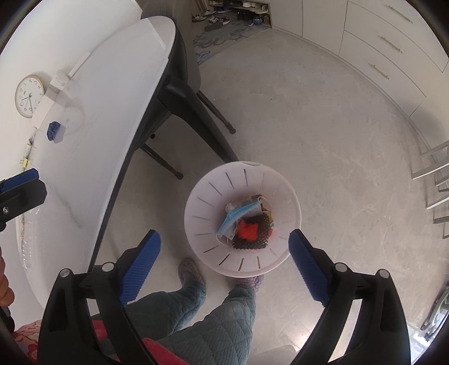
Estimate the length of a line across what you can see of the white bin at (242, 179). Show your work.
True size ~ 25.4 cm
Opposite edges: (219, 274), (263, 164)
Size in pixels = sqrt((263 - 219)**2 + (274 - 164)**2) = 118 px
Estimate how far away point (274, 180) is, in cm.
38.2
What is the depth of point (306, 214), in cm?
78.9
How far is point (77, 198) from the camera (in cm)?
19.7
